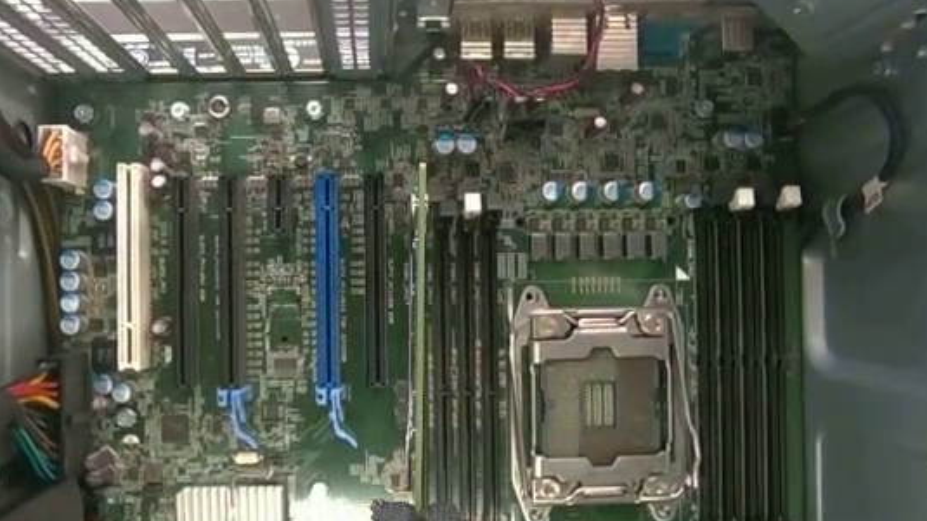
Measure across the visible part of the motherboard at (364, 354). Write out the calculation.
Actual span ≈ 30.5 cm
Endpoints: (93, 361), (798, 345)
Apparent span = √((798 − 93)² + (361 − 345)²) = 705 px
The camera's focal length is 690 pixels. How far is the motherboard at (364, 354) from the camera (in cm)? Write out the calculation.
Depth = focal length × actual span ÷ apparent span = 690 × 30.5 ÷ 705 = 29.9 cm
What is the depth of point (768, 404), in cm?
29.5
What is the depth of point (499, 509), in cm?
29.3
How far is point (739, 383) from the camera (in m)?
0.294
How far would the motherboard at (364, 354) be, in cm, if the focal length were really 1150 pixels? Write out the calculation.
Depth = focal length × actual span ÷ apparent span = 1150 × 30.5 ÷ 705 = 49.8 cm
